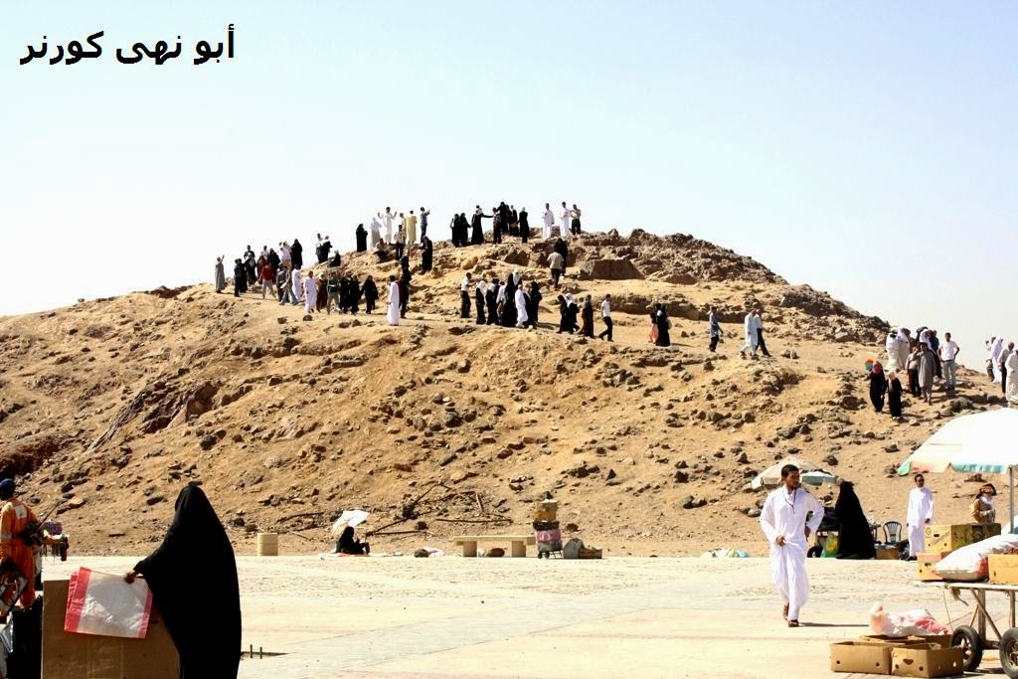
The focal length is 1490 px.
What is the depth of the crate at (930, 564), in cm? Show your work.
Endpoints: (918, 578), (949, 552)
Real size ≈ 31.8 cm
Apparent size = √((949 − 918)² + (578 − 552)²) = 40 px
Distance from the camera = focal length × real size ÷ apparent size = 1490 × 31.8 ÷ 40 = 1184.5 cm
